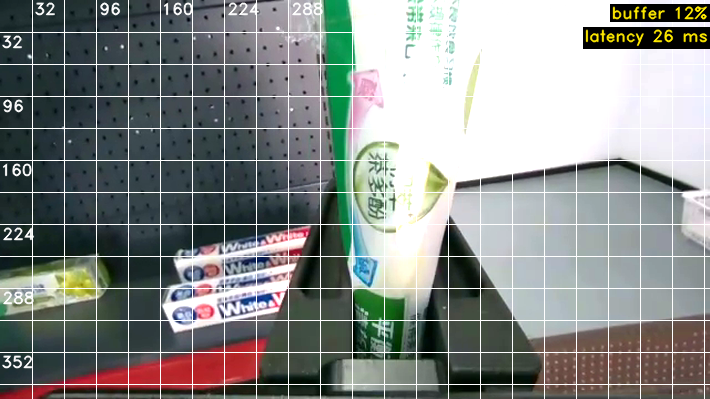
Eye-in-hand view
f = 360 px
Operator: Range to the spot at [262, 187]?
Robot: 641 mm.
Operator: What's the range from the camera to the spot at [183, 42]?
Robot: 529 mm.
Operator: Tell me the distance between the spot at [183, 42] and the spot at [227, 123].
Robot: 131 mm.
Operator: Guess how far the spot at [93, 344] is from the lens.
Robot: 465 mm.
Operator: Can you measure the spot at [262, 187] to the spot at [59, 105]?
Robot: 321 mm.
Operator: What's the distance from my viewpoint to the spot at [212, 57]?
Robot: 543 mm.
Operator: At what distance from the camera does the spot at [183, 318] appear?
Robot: 446 mm.
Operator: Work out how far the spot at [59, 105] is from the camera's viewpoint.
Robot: 534 mm.
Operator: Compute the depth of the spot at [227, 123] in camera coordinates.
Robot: 588 mm.
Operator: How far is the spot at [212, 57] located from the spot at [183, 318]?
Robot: 376 mm.
